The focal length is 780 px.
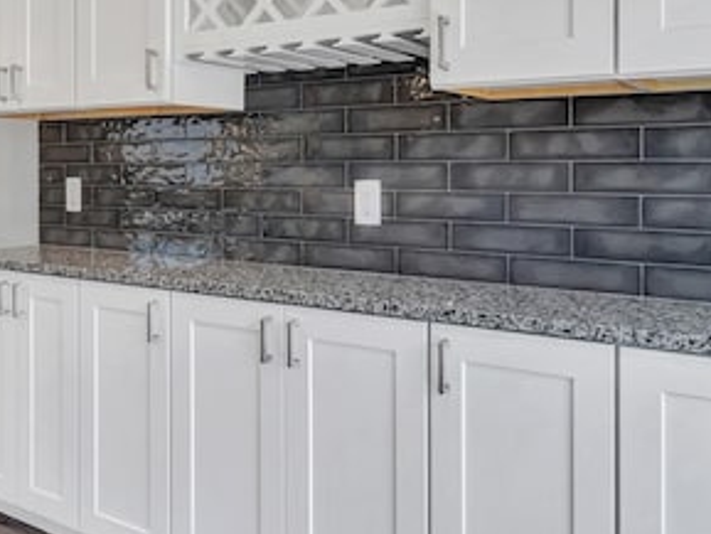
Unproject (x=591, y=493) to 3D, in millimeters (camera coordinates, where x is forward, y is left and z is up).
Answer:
(1576, -450, -424)

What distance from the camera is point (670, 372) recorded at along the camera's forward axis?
4.84ft

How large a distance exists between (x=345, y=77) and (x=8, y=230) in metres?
1.73

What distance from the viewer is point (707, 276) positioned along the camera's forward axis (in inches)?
69.5

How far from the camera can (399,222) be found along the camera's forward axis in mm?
2178

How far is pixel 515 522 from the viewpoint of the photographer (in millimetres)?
1677

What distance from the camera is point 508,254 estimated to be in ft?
6.60

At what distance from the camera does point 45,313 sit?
2.45m

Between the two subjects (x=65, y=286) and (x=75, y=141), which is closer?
(x=65, y=286)

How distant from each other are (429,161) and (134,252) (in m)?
1.18

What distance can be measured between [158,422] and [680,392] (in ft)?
4.47

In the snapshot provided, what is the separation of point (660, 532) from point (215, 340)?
1108mm

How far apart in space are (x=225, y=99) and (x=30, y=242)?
1280 mm

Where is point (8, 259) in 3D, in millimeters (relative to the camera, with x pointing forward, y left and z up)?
(2545, 1130, 30)

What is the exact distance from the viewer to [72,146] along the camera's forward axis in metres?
2.93

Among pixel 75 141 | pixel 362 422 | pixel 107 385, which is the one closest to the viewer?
pixel 362 422

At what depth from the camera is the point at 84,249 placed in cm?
284

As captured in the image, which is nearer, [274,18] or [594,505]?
[594,505]

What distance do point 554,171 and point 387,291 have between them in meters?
0.51

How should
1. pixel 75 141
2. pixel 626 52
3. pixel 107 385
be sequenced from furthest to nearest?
1. pixel 75 141
2. pixel 107 385
3. pixel 626 52

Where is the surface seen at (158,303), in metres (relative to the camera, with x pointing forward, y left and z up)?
(2.15, 0.54, -0.09)

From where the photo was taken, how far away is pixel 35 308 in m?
2.47
